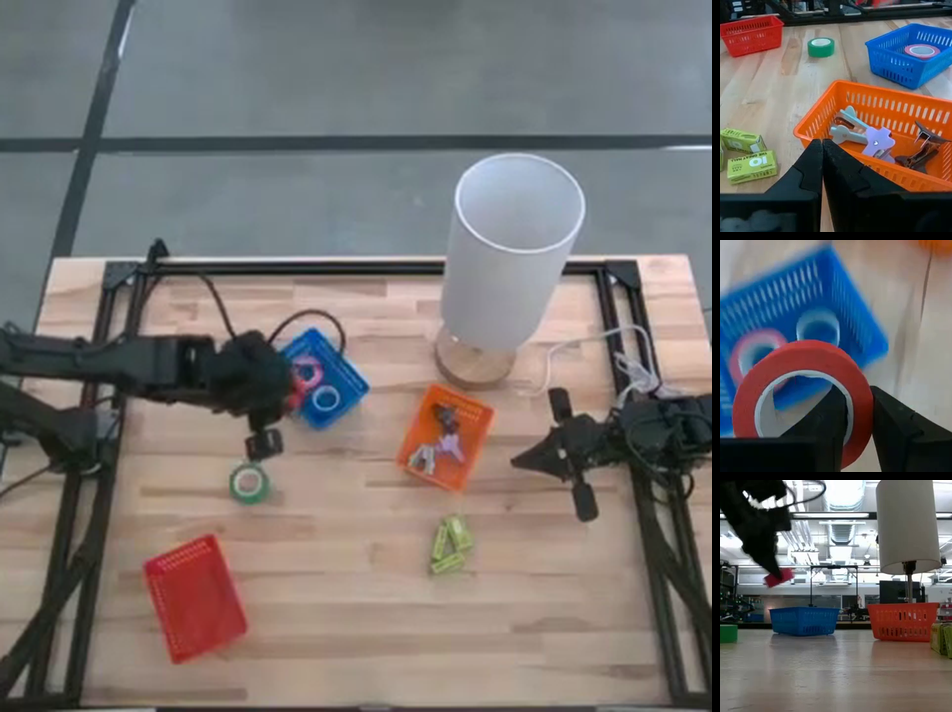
Can you see whether the spot at pixel [949, 66] or the spot at pixel [792, 120] is farther from the camera?
=> The spot at pixel [949, 66]
Depth-wise, the orange basket at [894, 105] or the spot at pixel [870, 72]: which comes first?
=> The orange basket at [894, 105]
So how far away from us is the spot at pixel [839, 112] in this picture in cm? Write numbers in words.
=> Twenty-seven centimetres
